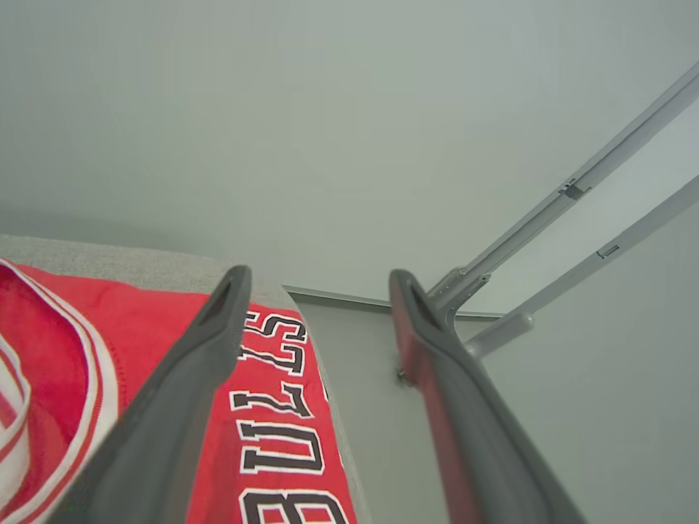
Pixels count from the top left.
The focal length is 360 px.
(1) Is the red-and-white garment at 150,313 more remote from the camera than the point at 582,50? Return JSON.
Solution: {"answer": false}
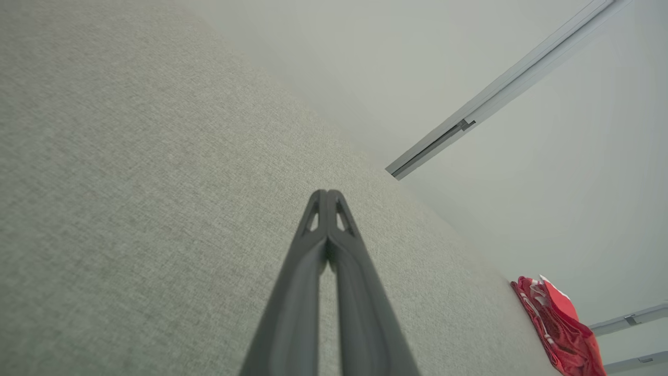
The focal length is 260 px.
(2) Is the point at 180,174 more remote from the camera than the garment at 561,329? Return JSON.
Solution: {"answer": false}
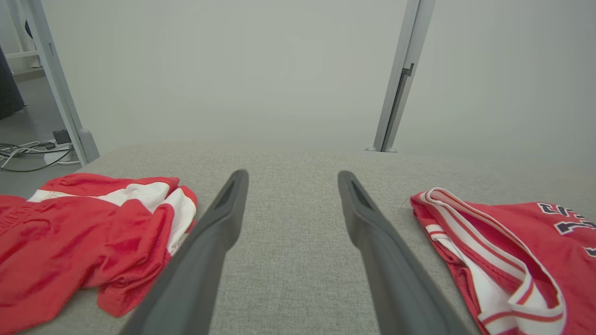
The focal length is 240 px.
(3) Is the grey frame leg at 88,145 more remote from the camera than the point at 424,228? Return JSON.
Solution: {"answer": true}
